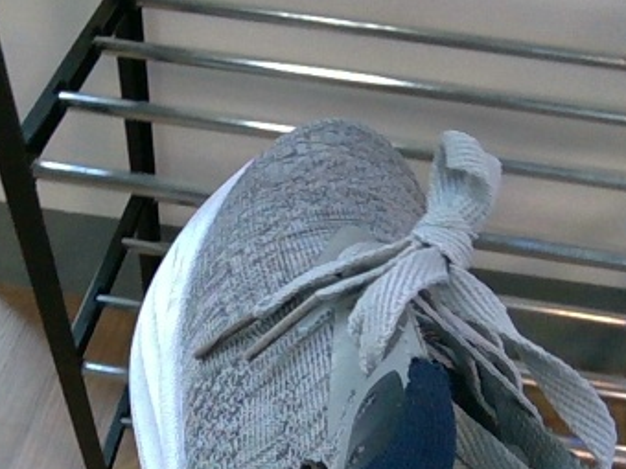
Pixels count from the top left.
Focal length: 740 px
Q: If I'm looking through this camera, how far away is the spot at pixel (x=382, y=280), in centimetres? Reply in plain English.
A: About 12.3cm from the camera.
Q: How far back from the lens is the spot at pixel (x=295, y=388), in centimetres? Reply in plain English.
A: Its depth is about 12.3cm.
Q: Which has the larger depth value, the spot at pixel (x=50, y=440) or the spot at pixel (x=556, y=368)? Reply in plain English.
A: The spot at pixel (x=50, y=440) is the more distant one.
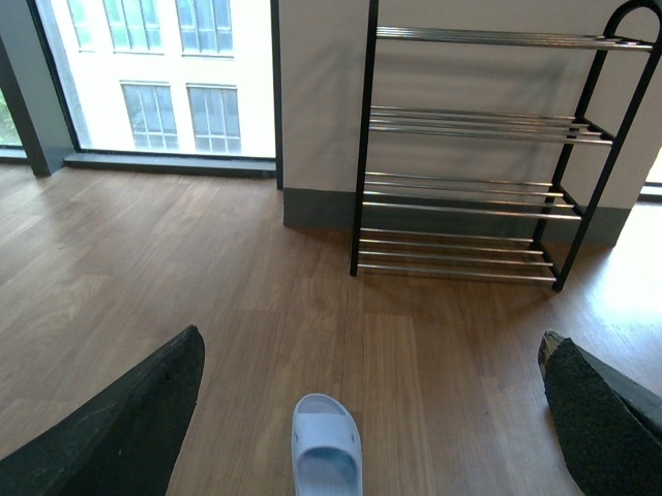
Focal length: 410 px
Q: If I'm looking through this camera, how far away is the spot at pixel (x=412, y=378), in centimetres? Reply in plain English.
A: About 74.4cm from the camera.
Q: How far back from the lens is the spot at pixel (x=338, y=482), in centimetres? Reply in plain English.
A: Its depth is about 56.7cm.
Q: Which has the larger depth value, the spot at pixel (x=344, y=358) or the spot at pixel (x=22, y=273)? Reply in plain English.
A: The spot at pixel (x=22, y=273) is the more distant one.
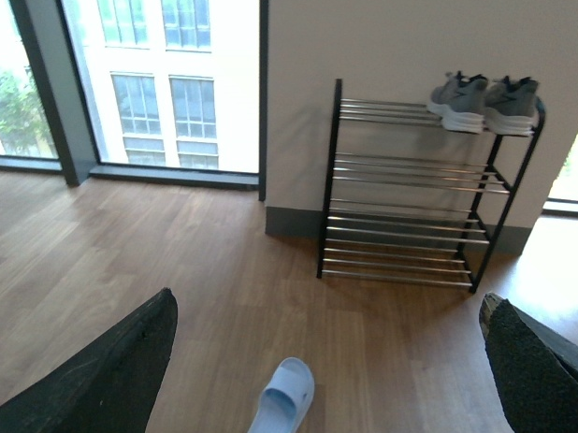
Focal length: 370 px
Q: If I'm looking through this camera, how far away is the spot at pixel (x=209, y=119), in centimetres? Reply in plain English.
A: About 161.5cm from the camera.
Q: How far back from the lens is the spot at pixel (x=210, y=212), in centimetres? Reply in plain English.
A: Its depth is about 130.7cm.
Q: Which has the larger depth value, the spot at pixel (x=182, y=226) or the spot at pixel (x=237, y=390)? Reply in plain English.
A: The spot at pixel (x=182, y=226) is the more distant one.
